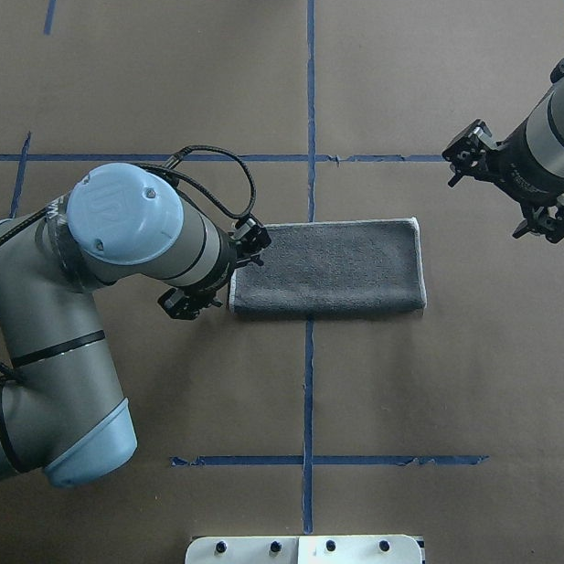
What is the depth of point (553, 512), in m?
0.737
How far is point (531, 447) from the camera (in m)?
0.764
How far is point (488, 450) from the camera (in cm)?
76.4
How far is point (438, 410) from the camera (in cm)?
78.2
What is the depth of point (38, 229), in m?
0.504
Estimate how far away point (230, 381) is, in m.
0.788
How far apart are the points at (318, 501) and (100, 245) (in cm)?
42.8
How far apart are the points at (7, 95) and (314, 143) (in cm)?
45.5
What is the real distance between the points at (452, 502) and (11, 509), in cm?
50.8
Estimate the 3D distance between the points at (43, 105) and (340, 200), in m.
0.455
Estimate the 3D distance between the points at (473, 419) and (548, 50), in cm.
56.0
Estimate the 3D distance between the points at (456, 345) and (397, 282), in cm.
10.8
